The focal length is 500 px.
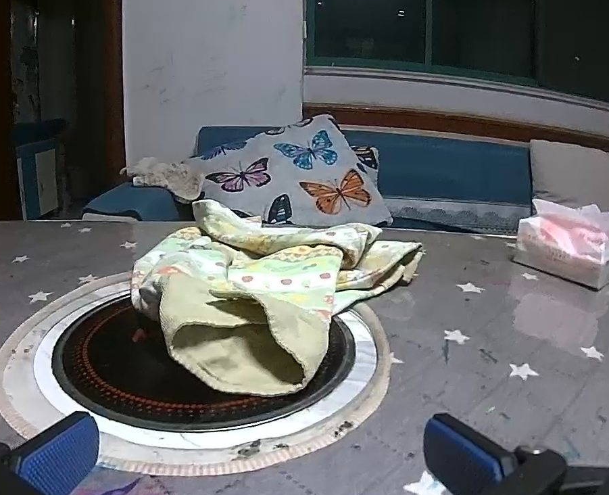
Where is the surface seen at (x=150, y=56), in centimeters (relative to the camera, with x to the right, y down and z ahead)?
(-66.5, -86.3, 204.8)

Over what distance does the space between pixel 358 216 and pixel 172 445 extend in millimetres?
1482

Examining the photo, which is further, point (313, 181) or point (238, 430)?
point (313, 181)

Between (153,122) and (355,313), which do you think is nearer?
(355,313)

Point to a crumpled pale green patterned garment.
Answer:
(268, 287)

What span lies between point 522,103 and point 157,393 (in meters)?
2.765

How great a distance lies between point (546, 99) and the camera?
2555 millimetres

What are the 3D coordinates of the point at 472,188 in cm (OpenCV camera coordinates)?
(70.1, -25.3, 200.3)

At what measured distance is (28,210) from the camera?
3.041 meters

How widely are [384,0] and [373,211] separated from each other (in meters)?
1.563

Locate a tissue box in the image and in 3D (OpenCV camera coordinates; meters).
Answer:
(568,243), at (0.316, -0.010, 0.543)

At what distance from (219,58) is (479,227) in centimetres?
131.0

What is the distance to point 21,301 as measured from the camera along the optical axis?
433mm

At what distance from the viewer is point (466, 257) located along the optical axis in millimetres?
614

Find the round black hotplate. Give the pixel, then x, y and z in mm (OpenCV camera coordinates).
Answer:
[125,368], at (-131, 87, 343)

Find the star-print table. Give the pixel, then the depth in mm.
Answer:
(531,368), 353 mm

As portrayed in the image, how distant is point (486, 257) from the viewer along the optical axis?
616mm

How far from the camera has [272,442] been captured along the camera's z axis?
0.271 m

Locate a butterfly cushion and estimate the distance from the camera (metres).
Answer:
[295, 172], 1.735 metres

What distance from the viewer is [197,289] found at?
14.01 inches

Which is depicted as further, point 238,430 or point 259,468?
point 238,430

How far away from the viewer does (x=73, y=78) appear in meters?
3.686
